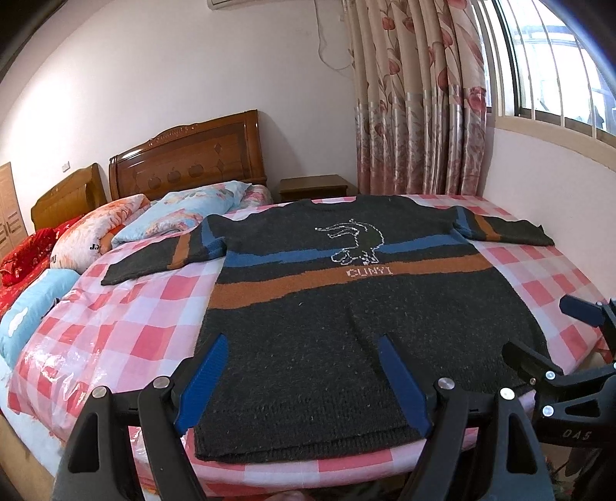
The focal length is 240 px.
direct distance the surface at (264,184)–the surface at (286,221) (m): 1.3
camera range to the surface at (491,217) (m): 0.4
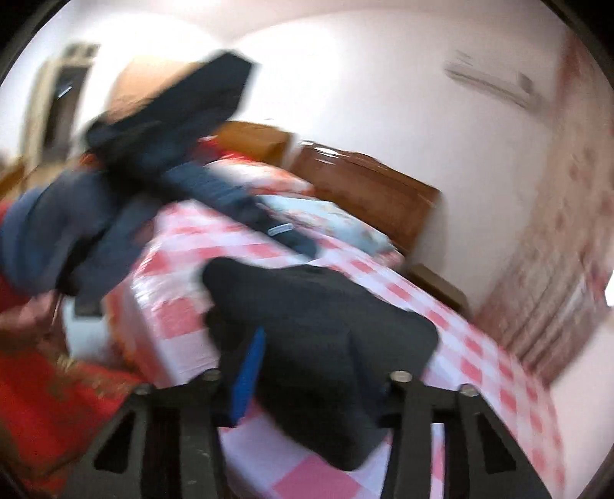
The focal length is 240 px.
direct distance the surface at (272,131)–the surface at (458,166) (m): 1.9
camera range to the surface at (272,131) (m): 2.2
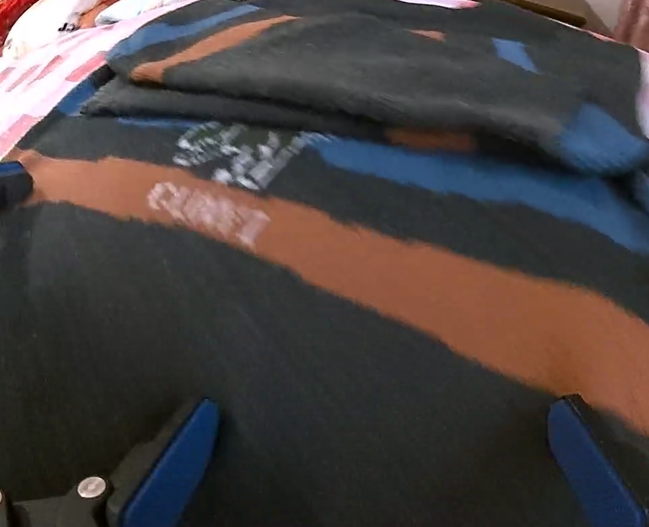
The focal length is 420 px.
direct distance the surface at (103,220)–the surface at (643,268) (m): 0.2
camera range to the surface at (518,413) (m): 0.1
